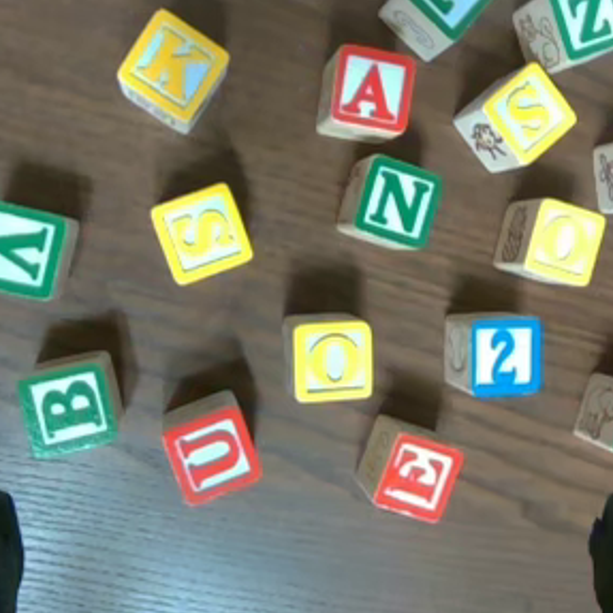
Q: To bring the yellow block seen at (199, 225) horizontally closer to the green block seen at (71, 396), is moving it rightward in the image the wrong way?
A: yes
Q: When passing the yellow block seen at (199, 225) over to the green-edged cube seen at (24, 240), does the object travel leftward in the photo?
A: yes
Q: If paint floods the photo upward from the bottom, does the yellow block seen at (199, 225) stay clear of it longer than the green block seen at (71, 396)?
A: yes
Q: If you convert top-origin pixel y to y-up coordinates using y' = height - y, which has the larger y', the green block seen at (71, 396) or the yellow block seen at (199, 225)?
A: the yellow block
